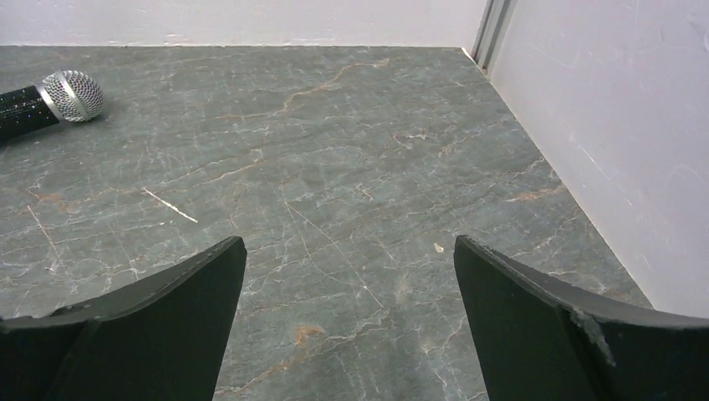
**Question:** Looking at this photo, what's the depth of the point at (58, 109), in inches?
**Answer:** 13.8 in

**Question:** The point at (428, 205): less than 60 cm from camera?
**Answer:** Yes

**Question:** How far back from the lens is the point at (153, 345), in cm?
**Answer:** 8.1 cm

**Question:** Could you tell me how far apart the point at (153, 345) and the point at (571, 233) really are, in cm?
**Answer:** 33.1 cm

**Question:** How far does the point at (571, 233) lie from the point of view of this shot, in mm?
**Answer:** 314 mm

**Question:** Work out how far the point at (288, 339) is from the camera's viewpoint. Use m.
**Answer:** 0.236 m

